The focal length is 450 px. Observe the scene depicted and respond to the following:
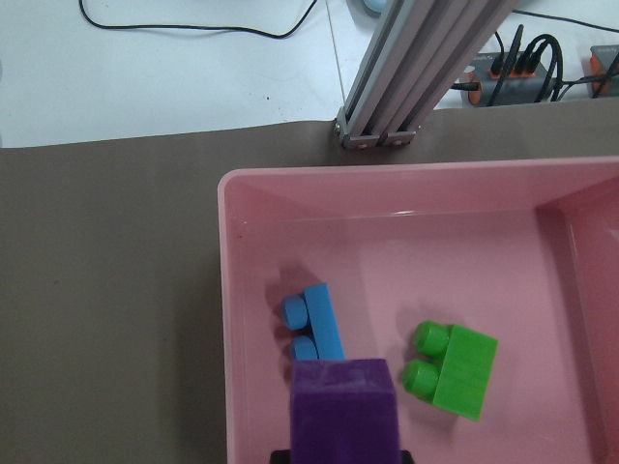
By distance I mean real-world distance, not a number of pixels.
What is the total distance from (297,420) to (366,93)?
0.245 meters

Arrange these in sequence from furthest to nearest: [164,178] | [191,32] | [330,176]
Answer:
[191,32]
[164,178]
[330,176]

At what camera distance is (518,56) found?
535mm

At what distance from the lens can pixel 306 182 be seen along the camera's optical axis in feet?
0.993

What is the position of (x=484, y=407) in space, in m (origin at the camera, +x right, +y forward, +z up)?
(0.145, 0.373, -0.144)

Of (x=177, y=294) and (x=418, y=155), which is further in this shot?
(x=418, y=155)

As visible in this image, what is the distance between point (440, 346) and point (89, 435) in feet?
0.898

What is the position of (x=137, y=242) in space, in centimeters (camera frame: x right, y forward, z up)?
(-14.1, 36.8, -0.6)

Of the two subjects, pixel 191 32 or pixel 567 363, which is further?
pixel 191 32

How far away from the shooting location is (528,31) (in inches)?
23.36

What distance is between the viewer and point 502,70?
0.527 metres

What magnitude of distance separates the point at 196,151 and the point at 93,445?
0.244 m

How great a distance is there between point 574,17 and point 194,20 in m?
0.504

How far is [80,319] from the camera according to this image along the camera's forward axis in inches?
13.80

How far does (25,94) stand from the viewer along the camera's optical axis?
1.613 feet

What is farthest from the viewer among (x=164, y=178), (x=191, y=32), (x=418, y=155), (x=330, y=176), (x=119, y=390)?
(x=191, y=32)

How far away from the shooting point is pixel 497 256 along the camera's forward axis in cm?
40.2

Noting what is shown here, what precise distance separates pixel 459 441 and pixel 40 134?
0.510 metres

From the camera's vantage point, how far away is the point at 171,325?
357 mm

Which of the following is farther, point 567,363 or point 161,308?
point 567,363

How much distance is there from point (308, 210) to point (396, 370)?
0.151 m

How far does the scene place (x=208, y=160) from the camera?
0.389m

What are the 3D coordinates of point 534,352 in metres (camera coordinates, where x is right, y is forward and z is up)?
(0.194, 0.388, -0.102)
